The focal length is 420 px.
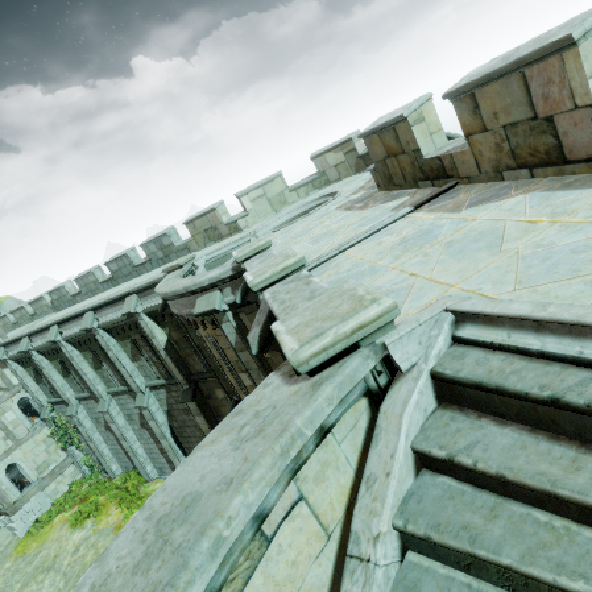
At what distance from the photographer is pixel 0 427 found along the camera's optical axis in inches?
1047

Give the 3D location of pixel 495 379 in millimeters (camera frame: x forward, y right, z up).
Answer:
(2632, 1273, -524)

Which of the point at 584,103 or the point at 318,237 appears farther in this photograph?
the point at 318,237

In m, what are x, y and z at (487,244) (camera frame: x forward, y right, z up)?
(4.14, 1.95, 0.53)

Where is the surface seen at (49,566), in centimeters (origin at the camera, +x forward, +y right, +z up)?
(2236, -1210, -1330)

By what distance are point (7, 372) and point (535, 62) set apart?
31.5 metres

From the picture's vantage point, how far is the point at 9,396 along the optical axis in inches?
1069

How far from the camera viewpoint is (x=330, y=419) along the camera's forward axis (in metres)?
3.07

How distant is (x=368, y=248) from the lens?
20.2ft

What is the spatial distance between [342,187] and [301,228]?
484 cm

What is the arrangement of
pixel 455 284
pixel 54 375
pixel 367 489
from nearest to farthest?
pixel 367 489, pixel 455 284, pixel 54 375

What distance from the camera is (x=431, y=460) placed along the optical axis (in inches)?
114

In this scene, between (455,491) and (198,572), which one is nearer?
(198,572)

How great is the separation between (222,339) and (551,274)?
389 inches

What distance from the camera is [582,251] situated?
10.3 feet

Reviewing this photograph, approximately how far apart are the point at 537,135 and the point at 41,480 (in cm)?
3193

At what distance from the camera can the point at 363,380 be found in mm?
3260

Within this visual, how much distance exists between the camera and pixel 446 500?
2720 millimetres

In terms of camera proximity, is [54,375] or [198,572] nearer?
[198,572]

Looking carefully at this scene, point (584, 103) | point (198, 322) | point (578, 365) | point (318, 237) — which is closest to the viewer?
point (578, 365)

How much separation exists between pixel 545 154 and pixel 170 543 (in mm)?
5430

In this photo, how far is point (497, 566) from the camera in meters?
2.32

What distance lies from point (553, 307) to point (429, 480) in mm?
1431
